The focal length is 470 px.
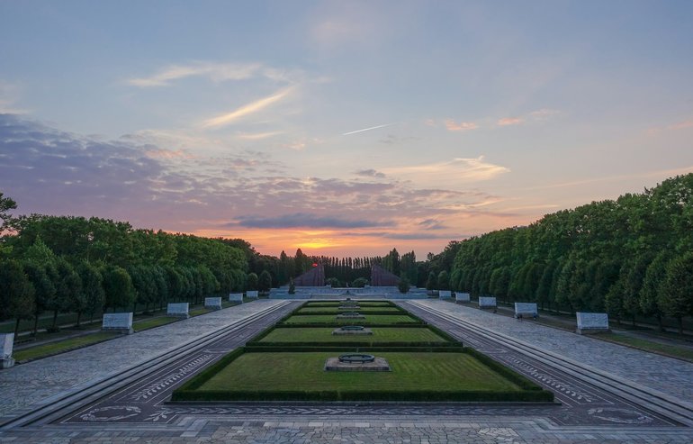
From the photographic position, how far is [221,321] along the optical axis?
4409 cm

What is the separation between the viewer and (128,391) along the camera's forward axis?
1811 cm

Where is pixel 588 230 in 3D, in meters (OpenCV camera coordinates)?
(25.34, 0.85, 49.53)

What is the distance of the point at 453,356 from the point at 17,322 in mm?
27798

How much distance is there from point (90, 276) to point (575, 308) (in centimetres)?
4177

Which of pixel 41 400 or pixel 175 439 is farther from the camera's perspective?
pixel 41 400

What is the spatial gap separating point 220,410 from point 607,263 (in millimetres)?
35831

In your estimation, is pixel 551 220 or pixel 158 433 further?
pixel 551 220

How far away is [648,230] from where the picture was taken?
130ft

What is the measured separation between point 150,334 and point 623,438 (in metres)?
30.7

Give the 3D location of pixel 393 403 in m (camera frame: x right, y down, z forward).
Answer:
(1.61, 6.18, 16.06)

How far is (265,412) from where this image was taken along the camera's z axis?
1540cm

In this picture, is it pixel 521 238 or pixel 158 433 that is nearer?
pixel 158 433

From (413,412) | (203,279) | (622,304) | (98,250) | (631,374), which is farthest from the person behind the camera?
(203,279)

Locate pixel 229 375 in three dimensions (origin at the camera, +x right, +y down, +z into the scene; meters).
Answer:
(-5.04, 6.61, 20.41)

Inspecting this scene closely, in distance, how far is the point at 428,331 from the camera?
118 feet

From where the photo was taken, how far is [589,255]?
153 feet

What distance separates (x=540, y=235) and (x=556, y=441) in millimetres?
49827

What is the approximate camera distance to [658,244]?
3928 cm

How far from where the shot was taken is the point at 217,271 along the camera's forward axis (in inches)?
3017

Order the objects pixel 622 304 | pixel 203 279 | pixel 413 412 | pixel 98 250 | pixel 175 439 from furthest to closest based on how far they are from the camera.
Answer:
1. pixel 203 279
2. pixel 98 250
3. pixel 622 304
4. pixel 413 412
5. pixel 175 439

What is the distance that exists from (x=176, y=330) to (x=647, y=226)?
39.4 metres

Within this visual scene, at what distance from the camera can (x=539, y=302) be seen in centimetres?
5806
